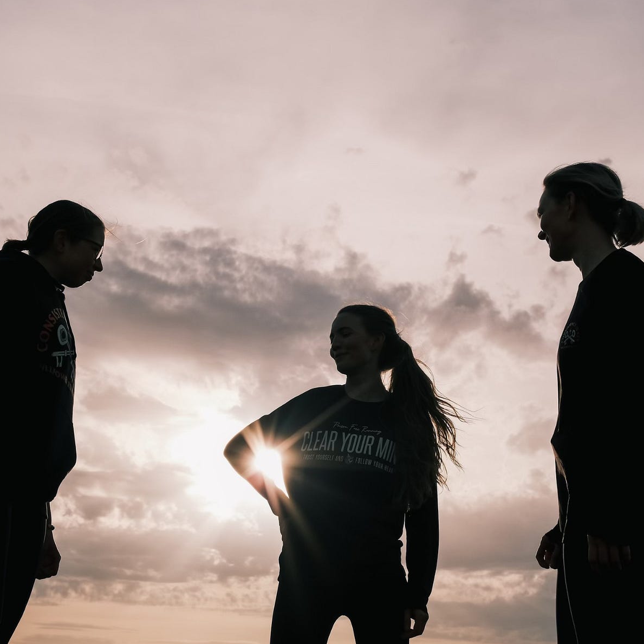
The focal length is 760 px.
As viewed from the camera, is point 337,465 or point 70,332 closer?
point 70,332

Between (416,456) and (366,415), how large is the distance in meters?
0.42

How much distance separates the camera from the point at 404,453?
4989 mm

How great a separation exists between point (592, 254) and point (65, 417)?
2.77 m

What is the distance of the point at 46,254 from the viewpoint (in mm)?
4201

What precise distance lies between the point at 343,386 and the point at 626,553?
8.43ft

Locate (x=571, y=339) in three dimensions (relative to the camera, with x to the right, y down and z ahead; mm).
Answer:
(1176, 82, 3614)

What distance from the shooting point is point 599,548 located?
124 inches

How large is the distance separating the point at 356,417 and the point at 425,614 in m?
1.27

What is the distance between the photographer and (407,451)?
5.00 meters

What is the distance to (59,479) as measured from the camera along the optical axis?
383cm

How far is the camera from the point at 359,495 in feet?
15.6

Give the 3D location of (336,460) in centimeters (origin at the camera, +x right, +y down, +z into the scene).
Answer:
(9, 88, 487)

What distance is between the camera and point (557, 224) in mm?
3908

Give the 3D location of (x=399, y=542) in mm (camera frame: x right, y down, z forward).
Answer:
(485, 1373, 4790)

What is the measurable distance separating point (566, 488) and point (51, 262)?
2.90 m

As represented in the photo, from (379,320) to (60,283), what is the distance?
2389 mm

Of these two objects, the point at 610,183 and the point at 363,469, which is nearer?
the point at 610,183

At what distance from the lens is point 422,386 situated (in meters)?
5.49

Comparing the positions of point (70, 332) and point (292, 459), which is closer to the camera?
point (70, 332)

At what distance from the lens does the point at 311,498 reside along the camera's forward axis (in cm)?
480
